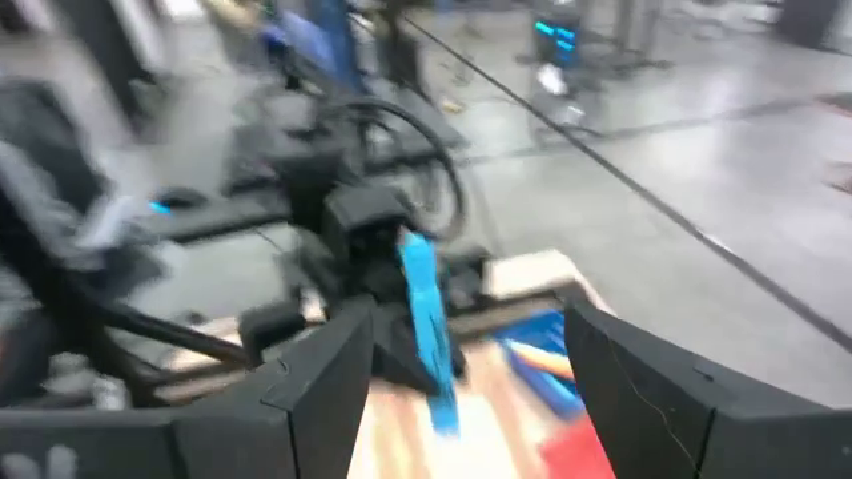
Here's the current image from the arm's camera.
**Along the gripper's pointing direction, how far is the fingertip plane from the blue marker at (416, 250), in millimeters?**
roughly 136mm

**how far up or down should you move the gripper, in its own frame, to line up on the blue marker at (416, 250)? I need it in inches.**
1.4in down

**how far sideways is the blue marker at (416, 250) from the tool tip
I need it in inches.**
0.7in left

